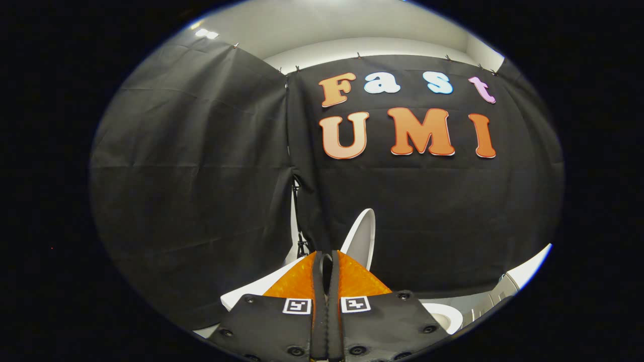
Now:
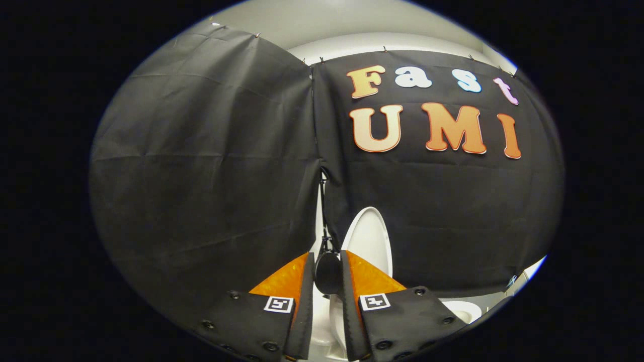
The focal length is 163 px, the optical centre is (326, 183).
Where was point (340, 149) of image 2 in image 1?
[312, 157]
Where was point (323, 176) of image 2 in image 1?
[295, 183]
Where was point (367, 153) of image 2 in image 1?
[335, 160]
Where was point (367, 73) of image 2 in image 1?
[338, 81]
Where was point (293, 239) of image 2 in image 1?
[268, 243]
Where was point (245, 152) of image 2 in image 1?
[219, 162]
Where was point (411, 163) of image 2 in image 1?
[378, 168]
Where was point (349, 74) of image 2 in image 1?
[321, 83]
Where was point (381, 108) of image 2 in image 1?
[348, 116]
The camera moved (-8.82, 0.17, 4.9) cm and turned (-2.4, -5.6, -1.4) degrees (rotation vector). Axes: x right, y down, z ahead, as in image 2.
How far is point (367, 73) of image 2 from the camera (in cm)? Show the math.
Match in image 1: (338, 81)
Lens distortion: too large to triangulate
Depth by eye ≈ 84.2 cm
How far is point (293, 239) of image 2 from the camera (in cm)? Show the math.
Match in image 1: (268, 243)
Lens distortion: too large to triangulate
Depth by eye ≈ 100.3 cm
